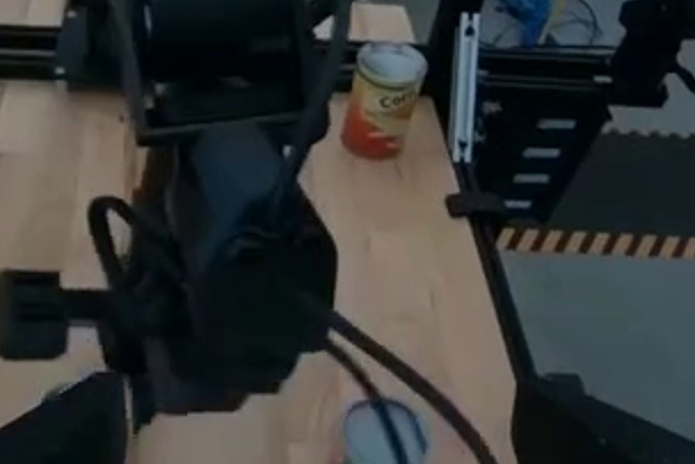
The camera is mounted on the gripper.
the can seen at (389, 72)_width (m) ... 0.065
real length of the can seen at (389, 72) (m) ... 0.112
distance camera to the can seen at (389, 72) (m) ... 0.711
